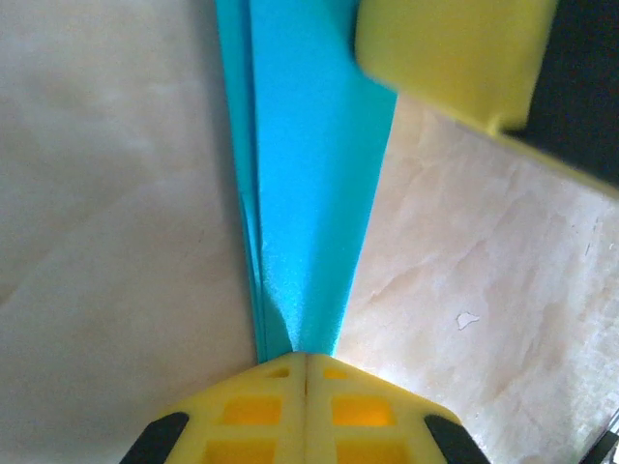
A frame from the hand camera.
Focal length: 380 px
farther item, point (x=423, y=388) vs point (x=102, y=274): point (x=423, y=388)
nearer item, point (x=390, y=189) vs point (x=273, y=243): point (x=273, y=243)
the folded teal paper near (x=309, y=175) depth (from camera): 0.079 m
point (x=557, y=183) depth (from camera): 0.158 m
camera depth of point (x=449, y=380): 0.144 m
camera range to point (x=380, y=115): 0.086 m
